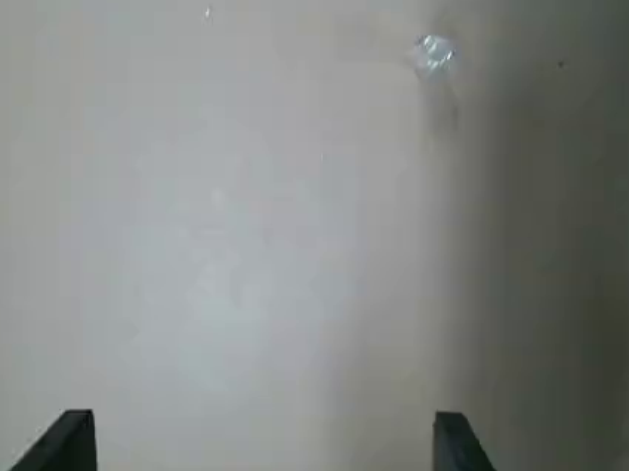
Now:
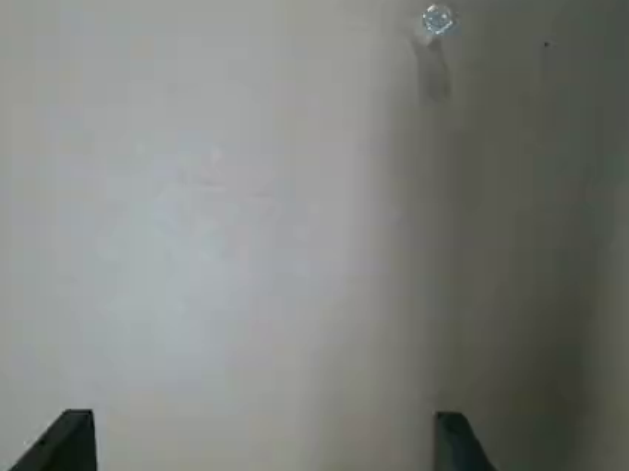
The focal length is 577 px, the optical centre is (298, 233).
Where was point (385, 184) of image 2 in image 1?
[397, 217]
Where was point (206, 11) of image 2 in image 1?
[206, 51]
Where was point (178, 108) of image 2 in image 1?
[183, 150]
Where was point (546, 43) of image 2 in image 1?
[561, 64]
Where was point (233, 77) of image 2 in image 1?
[236, 116]
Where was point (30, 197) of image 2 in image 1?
[43, 243]
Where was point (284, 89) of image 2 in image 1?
[289, 126]
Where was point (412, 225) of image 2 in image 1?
[427, 259]
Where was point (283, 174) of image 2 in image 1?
[291, 211]
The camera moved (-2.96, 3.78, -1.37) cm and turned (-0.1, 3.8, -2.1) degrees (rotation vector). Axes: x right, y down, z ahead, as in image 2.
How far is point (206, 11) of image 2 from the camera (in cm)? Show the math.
In image 1: (206, 51)
Lens distortion: small
Corrected for the turn = (206, 51) rotated by (0.1, -3.8, 2.1) degrees = (173, 44)
Shift in x = 173 - 206 = -33 px
Pixels from centre = 173 - 298 = -125 px
Depth = (focal length * move right - pixels from centre * move ahead) / shift = (577 * (-2.96) - (-125) * (-1.37)) / (-33) = (-1707.92 - 171.25) / (-33) = -1879.17 / (-33) = 56.9 cm
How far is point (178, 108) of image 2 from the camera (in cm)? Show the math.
In image 1: (183, 150)
Lens distortion: small
Corrected for the turn = (183, 150) rotated by (0.1, -3.8, 2.1) degrees = (146, 143)
Shift in y = 143 - 108 = 35 px
Pixels from centre = 143 - 233 = -90 px
Depth = (focal length * move down - pixels from centre * move ahead) / shift = (577 * 3.78 - (-90) * (-1.37)) / 35 = (2181.06 - 123.3) / 35 = 2057.76 / 35 = 58.8 cm
